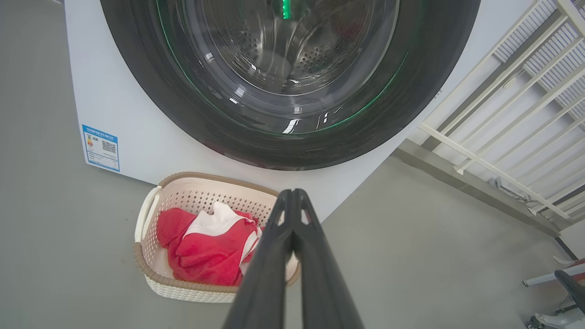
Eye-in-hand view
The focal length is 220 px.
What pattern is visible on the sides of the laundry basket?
Small perforated holes

Which is nearer in depth, the surface at (410,235) or the spot at (502,104)?
The surface at (410,235).

Tell me if the surface at (165,306) is nearer to the camera than 62 cm.
Yes.

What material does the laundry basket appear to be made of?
Plastic

Tell me the distance between the camera and the steel drum at (292,50). Give it in cm.
37.4 cm.

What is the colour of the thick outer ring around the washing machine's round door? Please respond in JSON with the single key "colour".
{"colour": "black"}

Where along the depth axis is the surface at (112,180), counting from the camera in cm?
51.1 cm.

